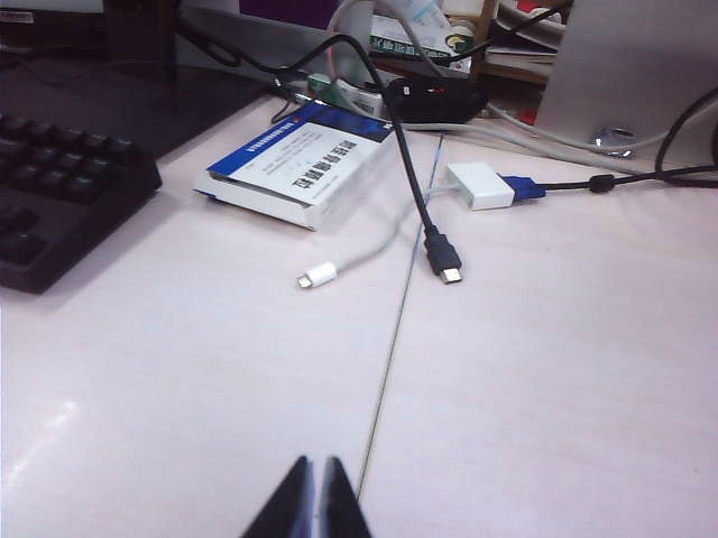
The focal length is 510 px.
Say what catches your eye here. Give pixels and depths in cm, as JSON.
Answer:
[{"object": "blue-white box", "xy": [303, 168], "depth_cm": 40.6}, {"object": "keyboard", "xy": [55, 203], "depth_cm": 32.0}, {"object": "white adapter", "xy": [480, 185], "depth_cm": 43.8}]

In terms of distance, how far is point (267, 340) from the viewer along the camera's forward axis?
0.944 feet

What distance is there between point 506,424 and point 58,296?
0.26 metres

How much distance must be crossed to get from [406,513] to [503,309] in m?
0.16

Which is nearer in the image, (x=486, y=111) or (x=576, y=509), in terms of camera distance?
(x=576, y=509)

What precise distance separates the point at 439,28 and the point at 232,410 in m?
0.53

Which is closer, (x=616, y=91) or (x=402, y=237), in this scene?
(x=402, y=237)

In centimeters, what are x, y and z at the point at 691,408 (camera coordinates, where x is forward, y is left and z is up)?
(28.5, -18.0, -7.7)

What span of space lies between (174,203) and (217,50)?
0.27m

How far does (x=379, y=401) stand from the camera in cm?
26.4

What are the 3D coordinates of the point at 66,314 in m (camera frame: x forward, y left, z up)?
(0.285, 0.168, -0.025)

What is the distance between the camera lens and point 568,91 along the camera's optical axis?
55.3 centimetres

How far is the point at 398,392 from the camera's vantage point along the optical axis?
270 millimetres

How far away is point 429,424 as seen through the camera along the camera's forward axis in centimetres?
25.7

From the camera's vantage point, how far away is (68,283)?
30.5 cm

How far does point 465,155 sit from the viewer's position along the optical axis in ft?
1.70

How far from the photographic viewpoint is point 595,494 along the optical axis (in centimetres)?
23.7

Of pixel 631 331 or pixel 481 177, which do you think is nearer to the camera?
pixel 631 331
